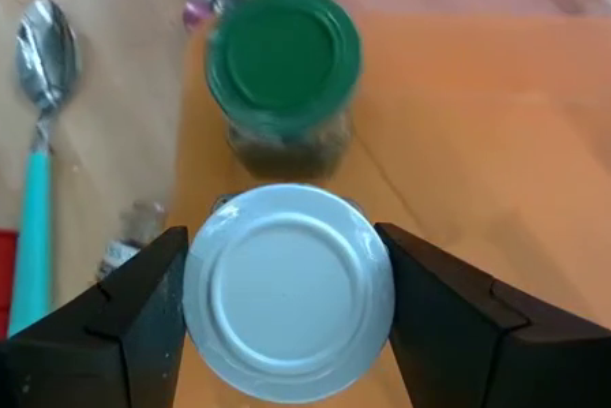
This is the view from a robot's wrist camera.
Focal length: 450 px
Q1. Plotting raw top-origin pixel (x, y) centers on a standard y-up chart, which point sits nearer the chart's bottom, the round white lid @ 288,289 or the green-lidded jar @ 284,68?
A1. the green-lidded jar

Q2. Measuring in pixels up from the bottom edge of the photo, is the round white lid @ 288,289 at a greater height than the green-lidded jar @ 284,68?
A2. no

